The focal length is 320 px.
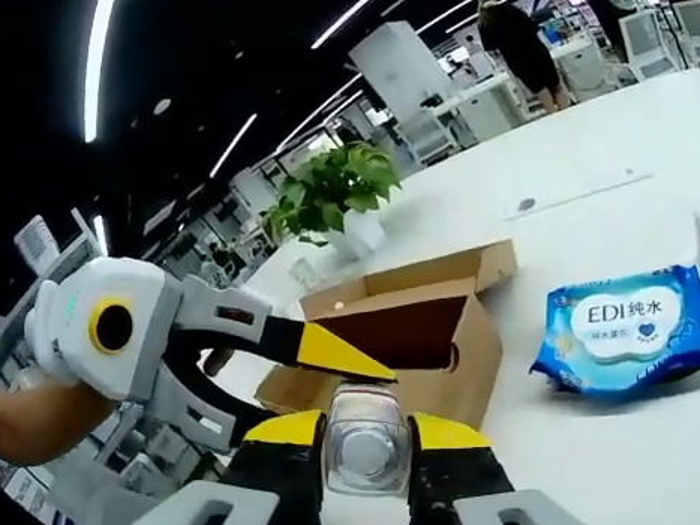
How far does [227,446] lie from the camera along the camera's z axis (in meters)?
0.13

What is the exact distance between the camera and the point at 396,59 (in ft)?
15.53

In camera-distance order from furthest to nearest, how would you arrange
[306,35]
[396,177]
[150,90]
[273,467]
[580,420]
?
[306,35] → [150,90] → [396,177] → [580,420] → [273,467]

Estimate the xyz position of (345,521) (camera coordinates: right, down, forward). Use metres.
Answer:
(-0.009, 0.270, 0.250)

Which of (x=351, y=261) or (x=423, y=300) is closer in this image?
(x=423, y=300)

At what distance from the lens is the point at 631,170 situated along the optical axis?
0.36 meters

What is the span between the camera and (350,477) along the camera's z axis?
0.275 feet

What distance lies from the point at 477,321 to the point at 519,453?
0.435 ft

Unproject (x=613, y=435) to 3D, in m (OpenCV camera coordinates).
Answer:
(0.205, 0.137, 0.155)

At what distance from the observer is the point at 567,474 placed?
16.1cm

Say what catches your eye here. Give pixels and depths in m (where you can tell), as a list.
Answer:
- brown cardboard shoe box (430, 326): 0.343 m
- white table (652, 464)
- potted plant (338, 198): 0.760 m

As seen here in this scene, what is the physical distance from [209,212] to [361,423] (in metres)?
6.35

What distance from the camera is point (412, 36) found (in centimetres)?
472.5

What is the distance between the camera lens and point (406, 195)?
3.587ft

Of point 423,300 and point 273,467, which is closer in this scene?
point 273,467

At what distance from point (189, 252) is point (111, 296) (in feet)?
20.80

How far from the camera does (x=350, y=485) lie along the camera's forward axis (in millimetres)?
83

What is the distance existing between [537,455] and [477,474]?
8.38 inches
